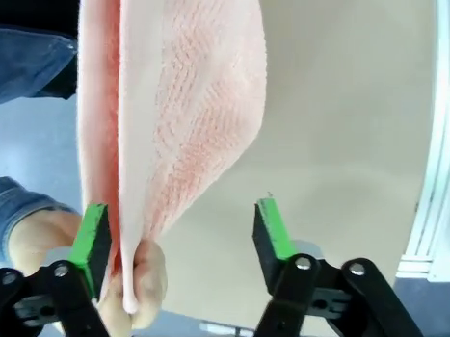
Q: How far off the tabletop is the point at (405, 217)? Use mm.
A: Relative to the tabletop, the height of the point at (405, 217) is 0 millimeters.
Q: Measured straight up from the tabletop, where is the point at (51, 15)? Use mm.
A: The point at (51, 15) is 101 millimeters above the tabletop.
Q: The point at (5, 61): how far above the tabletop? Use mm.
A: Relative to the tabletop, the height of the point at (5, 61) is 203 millimeters.
